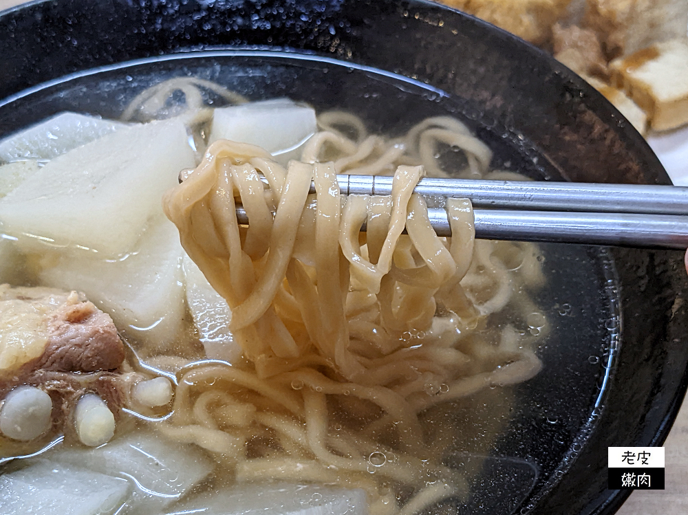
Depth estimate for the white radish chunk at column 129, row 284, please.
23.1 cm
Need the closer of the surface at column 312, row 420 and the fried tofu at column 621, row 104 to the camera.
the surface at column 312, row 420
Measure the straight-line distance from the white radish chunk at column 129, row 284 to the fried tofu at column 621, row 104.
17.6 cm
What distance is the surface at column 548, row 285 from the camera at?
24.5 cm
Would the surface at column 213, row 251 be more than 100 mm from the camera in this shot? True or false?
true
